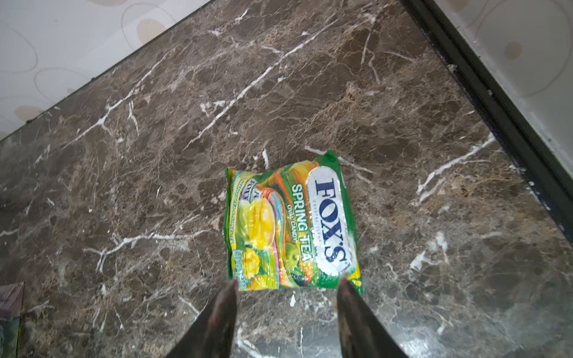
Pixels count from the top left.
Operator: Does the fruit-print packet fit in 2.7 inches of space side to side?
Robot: nope
